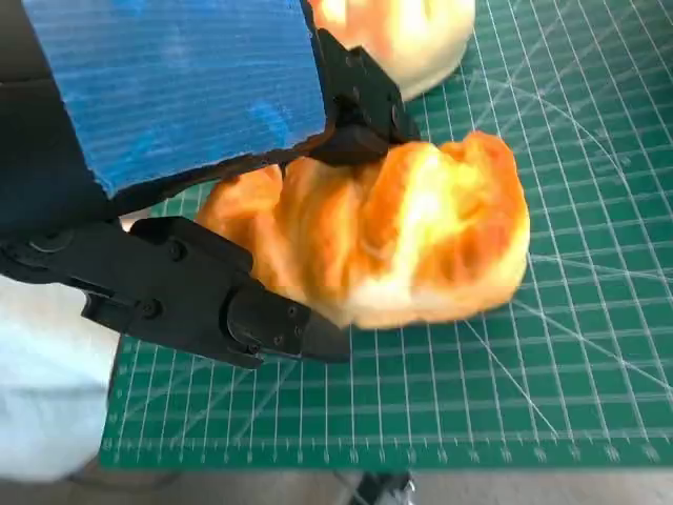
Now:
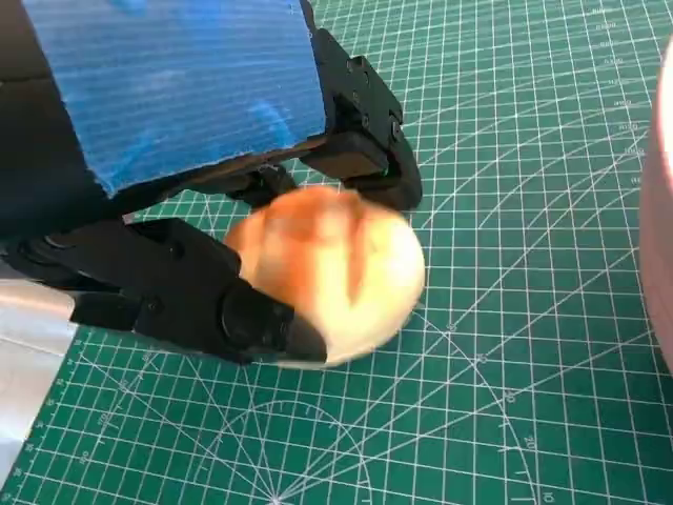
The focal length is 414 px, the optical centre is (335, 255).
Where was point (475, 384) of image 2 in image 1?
[541, 109]
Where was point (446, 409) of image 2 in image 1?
[521, 132]
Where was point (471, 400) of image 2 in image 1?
[541, 121]
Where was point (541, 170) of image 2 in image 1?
out of view
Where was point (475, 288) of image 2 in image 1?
[522, 46]
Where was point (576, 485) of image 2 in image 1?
[647, 149]
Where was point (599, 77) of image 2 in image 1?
out of view
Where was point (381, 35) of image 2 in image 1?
out of view
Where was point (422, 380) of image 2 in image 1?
[493, 119]
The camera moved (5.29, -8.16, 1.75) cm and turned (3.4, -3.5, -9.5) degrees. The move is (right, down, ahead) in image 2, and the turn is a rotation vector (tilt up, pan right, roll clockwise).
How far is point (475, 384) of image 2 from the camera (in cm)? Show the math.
Same point in image 1: (541, 109)
Lens distortion: small
With the camera's turn undone = (541, 109) rotated by (-3.4, 3.5, 9.5) degrees = (590, 170)
Parallax in y = 170 - 384 = -214 px
Pixels from centre = 170 - 255 = -85 px
Depth = (focal length * move down - pixels from centre * move ahead) / parallax = (414 * (-8.16) - (-85) * 1.75) / (-214) = (-3378.24 - (-148.75)) / (-214) = -3229.49 / (-214) = 15.1 cm
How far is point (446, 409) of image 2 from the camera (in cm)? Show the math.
Same point in image 1: (521, 132)
Lens distortion: small
With the camera's turn undone = (521, 132) rotated by (-3.4, 3.5, 9.5) degrees = (566, 190)
Parallax in y = 190 - 409 = -219 px
Pixels from centre = 190 - 255 = -65 px
Depth = (focal length * move down - pixels from centre * move ahead) / parallax = (414 * (-8.16) - (-65) * 1.75) / (-219) = (-3378.24 - (-113.75)) / (-219) = -3264.49 / (-219) = 14.9 cm
